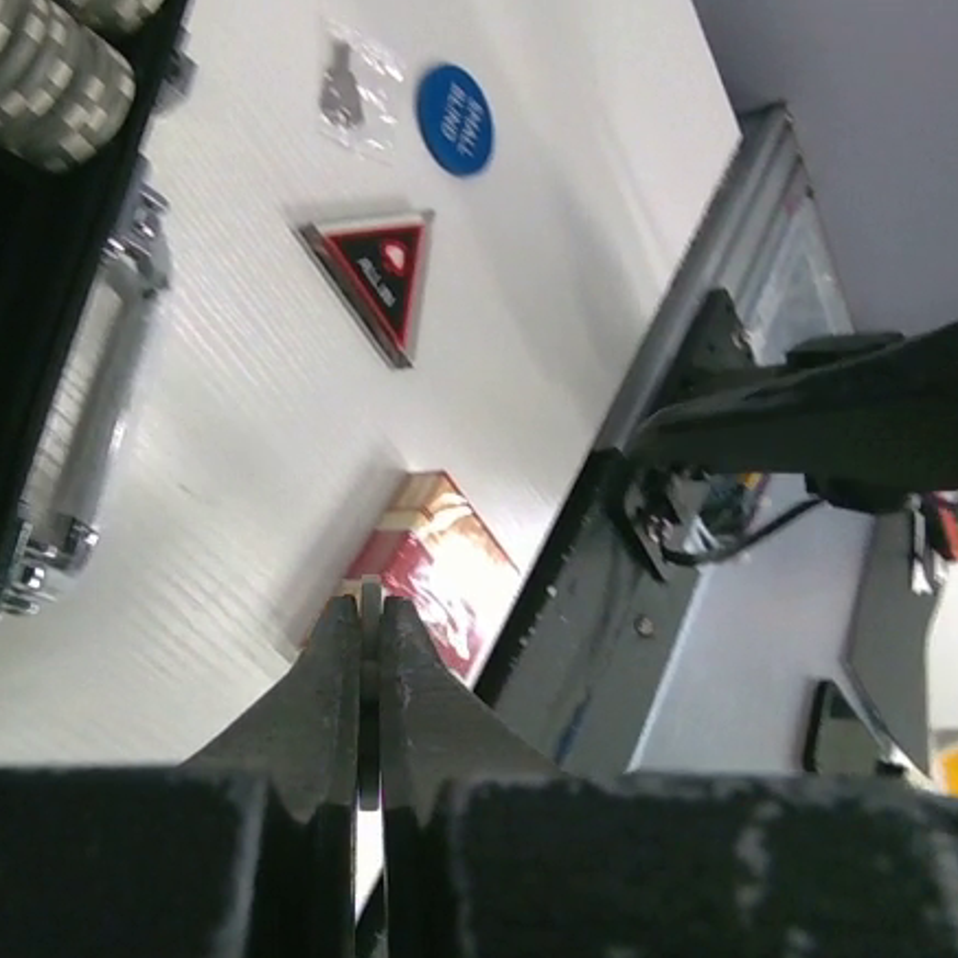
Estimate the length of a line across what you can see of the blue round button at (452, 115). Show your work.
Real size ≈ 4.7 cm
Endpoints: (437, 67), (472, 173)
Size in pixels = sqrt((472 - 437)^2 + (173 - 67)^2) = 112 px
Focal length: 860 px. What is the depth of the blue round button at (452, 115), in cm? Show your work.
Distance = focal length * real size / size in pixels = 860 * 4.7 / 112 = 36.1 cm
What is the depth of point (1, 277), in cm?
22.4
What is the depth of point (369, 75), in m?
0.346
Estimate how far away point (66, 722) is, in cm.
25.4
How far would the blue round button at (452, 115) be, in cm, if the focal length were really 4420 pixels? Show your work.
Distance = focal length * real size / size in pixels = 4420 * 4.7 / 112 = 185.5 cm
